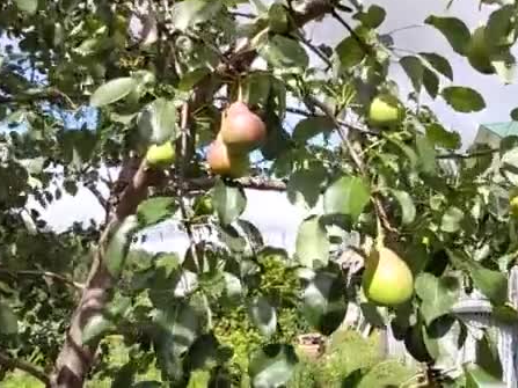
Q: Estimate the camera's range to the ripe red pear @ [241, 127]. Use meters.
A: 1.8 m
Q: Quick one: depth of the thin twig @ [356, 161]? Use meters.
A: 1.8 m
Q: What distance separates the pear @ [387, 278] from the sunlit leaf @ [325, 301]? Use meters.
A: 0.1 m
Q: Need depth of the sunlit leaf @ [325, 301] from the camera. Use meters.
A: 1.8 m
Q: Out of the pear @ [387, 278] and point [256, 280], which is closer in?
A: The pear @ [387, 278]
Q: Is point [443, 297] nearer than 3 m to the camera or not?
A: Yes
Q: Guess how far point [300, 8] is from the lens. Use meters.
A: 2.0 m
Q: Need depth of point [395, 282] from the camera. Use meters.
A: 1.7 m
